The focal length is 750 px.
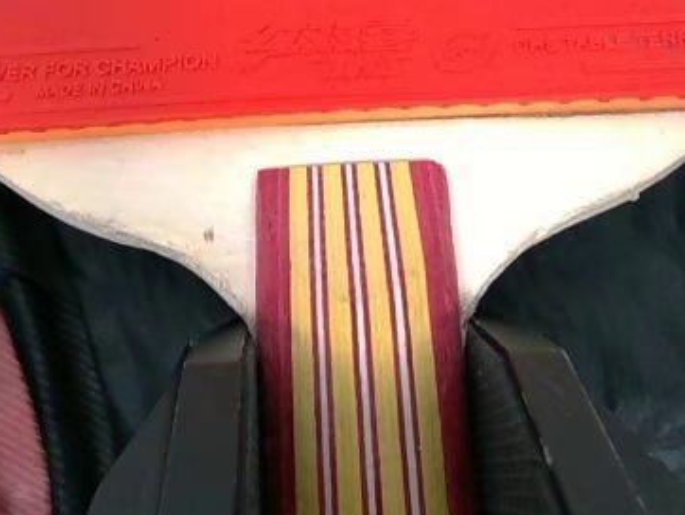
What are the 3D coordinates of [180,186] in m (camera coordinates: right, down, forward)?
(-0.022, -0.009, 0.099)

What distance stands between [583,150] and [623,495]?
0.054m

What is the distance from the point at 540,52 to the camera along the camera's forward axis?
109 millimetres

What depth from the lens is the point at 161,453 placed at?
6.7 cm

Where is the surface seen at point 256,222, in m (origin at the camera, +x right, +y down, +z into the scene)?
(-0.011, -0.004, 0.096)

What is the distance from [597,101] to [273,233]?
5.0cm

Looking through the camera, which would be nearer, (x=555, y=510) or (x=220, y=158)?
(x=555, y=510)

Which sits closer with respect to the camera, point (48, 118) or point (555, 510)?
point (555, 510)

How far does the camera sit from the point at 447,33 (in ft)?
0.356

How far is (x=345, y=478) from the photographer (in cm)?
7.9

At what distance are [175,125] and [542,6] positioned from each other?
56 millimetres

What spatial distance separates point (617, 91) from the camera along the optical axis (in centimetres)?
10.8

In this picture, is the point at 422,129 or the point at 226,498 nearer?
the point at 226,498

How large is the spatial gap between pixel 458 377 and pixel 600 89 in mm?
49

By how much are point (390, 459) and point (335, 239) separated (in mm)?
27

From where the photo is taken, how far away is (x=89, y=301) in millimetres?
118

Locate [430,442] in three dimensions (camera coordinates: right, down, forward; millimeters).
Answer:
(9, 20, 81)

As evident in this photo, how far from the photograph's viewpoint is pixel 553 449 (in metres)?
0.067

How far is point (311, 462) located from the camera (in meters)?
0.079

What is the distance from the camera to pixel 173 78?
104 millimetres
